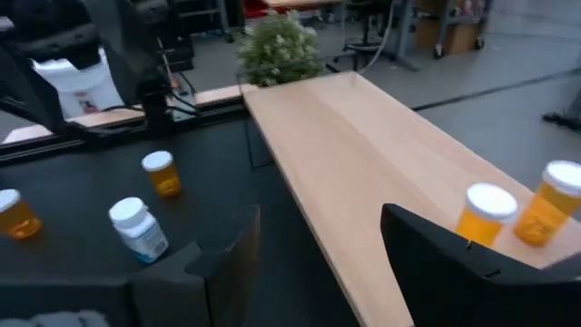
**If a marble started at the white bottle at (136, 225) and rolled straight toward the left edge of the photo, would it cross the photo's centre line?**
no

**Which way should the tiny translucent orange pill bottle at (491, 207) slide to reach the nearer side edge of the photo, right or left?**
right

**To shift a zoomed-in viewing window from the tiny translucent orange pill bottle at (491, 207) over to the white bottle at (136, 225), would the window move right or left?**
left

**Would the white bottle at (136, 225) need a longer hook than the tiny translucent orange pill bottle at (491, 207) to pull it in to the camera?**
yes

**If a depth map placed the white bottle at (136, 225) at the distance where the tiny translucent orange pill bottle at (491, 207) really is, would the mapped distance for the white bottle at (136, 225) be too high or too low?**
too low

